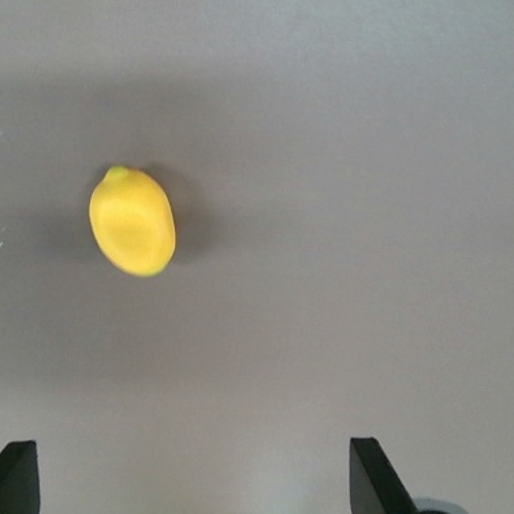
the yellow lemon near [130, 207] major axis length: 9.0cm
